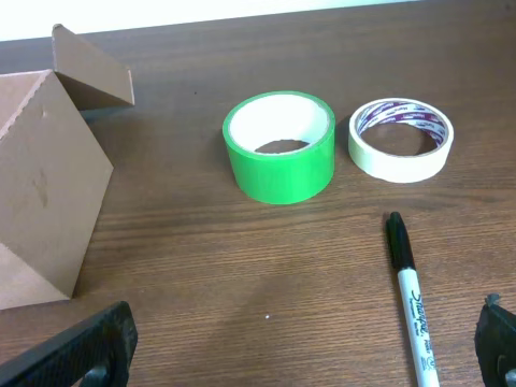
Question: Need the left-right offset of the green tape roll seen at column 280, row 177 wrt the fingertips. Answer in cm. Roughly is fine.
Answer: 2 cm to the left

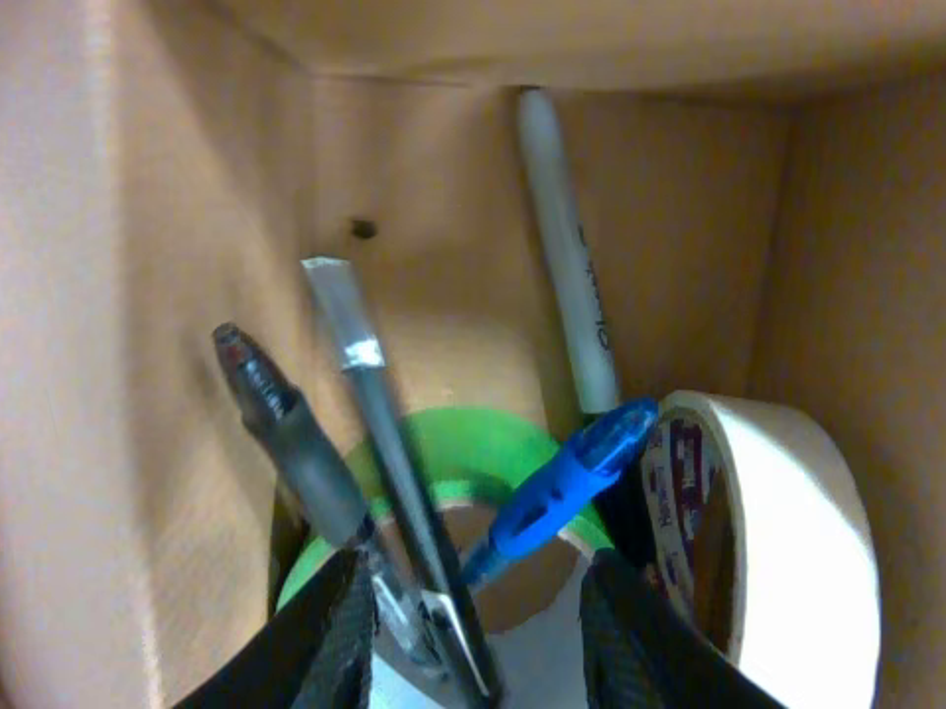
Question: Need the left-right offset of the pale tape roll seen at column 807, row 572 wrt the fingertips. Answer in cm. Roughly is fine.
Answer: 6 cm to the right

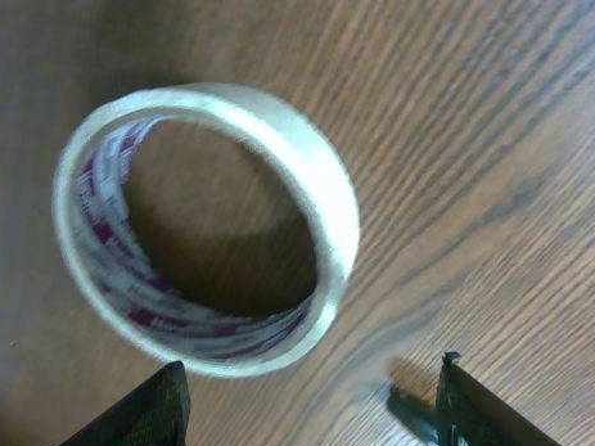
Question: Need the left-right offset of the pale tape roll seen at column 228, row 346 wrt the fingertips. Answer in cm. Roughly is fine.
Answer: 3 cm to the left

